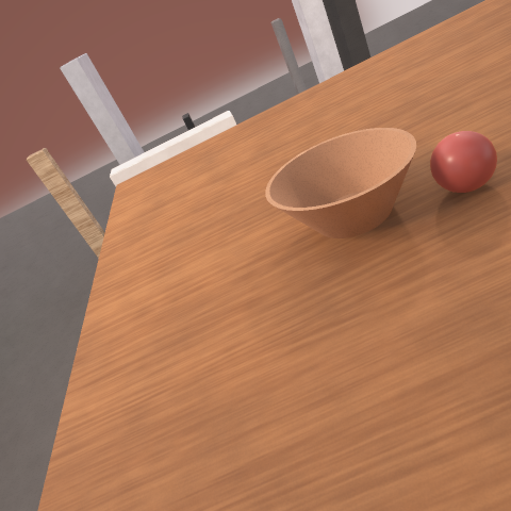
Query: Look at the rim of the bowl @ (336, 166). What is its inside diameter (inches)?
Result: 4.0 inches
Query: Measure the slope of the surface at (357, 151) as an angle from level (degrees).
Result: 59 degrees
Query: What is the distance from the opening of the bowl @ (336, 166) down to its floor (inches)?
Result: 1.5 inches
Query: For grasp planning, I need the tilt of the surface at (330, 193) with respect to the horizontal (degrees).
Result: 59 degrees
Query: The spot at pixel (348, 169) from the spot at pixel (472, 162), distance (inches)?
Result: 3.9 inches
